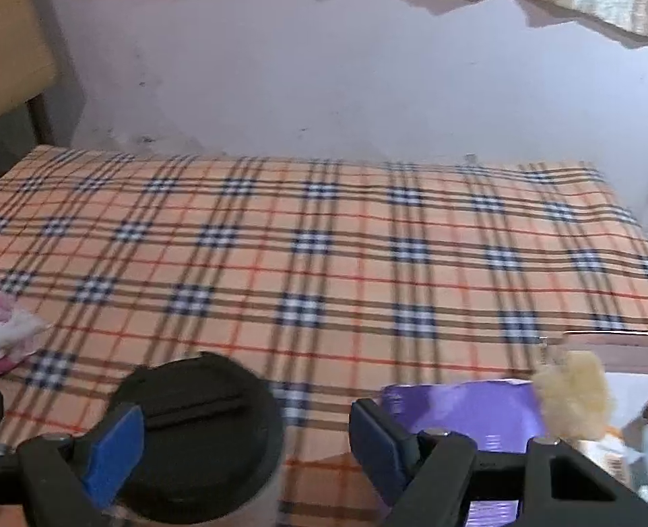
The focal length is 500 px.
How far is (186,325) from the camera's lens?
41.1 centimetres

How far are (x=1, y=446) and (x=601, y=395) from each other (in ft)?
1.365

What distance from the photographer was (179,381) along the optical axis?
0.710 feet

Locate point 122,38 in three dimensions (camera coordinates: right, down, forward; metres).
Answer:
(-0.473, -0.560, 1.075)

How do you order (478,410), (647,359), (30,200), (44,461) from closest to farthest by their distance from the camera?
(44,461) → (478,410) → (647,359) → (30,200)

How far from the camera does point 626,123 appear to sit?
0.963m

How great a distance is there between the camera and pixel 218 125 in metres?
1.181

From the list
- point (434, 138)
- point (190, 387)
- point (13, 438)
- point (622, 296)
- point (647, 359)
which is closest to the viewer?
point (190, 387)

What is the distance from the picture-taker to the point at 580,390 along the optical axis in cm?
27.1

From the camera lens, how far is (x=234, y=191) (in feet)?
1.900

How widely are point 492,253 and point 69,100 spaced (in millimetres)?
1187

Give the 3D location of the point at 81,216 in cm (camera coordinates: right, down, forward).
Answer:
(-28.0, -5.8, 53.8)

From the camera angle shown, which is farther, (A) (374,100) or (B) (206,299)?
(A) (374,100)

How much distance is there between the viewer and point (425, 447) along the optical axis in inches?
3.88

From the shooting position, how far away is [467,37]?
0.948m

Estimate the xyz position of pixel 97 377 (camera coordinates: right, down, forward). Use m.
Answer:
(-0.178, 0.090, 0.363)

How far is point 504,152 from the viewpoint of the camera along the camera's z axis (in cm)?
108.0

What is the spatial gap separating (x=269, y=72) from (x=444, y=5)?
1.378 ft

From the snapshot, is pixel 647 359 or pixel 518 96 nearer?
pixel 647 359

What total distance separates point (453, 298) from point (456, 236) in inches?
3.83

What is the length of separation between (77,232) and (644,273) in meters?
0.632

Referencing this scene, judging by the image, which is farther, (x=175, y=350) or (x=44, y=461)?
(x=175, y=350)

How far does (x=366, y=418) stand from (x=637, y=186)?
1.208 meters
